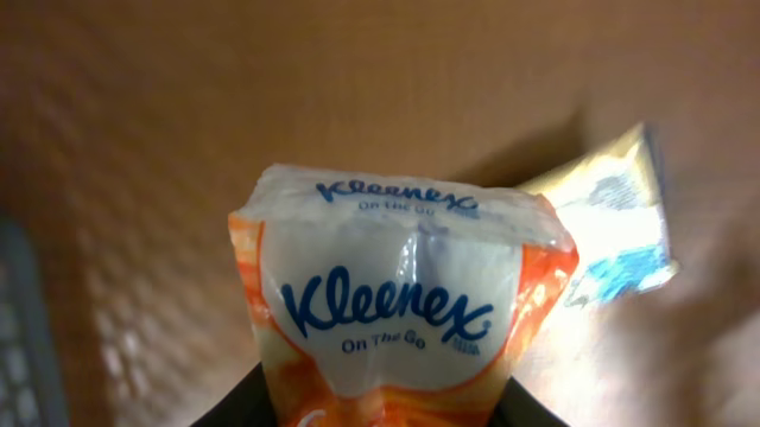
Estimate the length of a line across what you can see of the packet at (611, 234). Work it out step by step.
Physical size ≈ 12.8 cm
Opposite edges: (582, 158), (634, 292)
Apparent size = √((634 - 582)² + (292 - 158)²) = 144 px
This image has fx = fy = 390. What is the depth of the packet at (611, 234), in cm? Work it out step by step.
Depth = focal length × physical size / apparent size = 390 × 12.8 / 144 = 34.7 cm
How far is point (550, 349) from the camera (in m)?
0.391
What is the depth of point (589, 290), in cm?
33.9
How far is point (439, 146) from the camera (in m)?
0.342
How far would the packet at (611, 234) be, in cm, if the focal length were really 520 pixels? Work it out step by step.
Depth = focal length × physical size / apparent size = 520 × 12.8 / 144 = 46.2 cm
